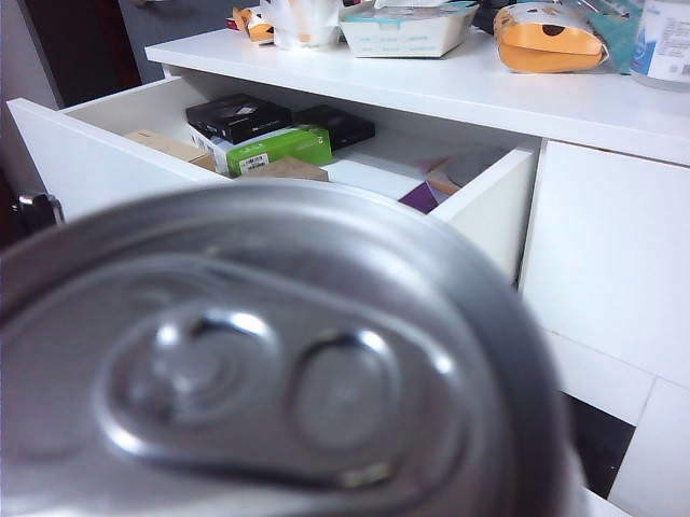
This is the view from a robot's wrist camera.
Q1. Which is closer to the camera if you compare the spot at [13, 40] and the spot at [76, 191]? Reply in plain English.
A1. Closer: the spot at [76, 191]

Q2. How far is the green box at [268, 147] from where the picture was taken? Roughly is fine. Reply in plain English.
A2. Around 63 centimetres.

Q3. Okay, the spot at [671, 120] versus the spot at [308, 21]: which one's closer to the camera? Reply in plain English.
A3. Going with the spot at [671, 120].

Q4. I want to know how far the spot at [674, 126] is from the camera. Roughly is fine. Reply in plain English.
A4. Around 35 centimetres.

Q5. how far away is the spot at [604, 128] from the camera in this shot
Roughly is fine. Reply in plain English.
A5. Approximately 36 centimetres.

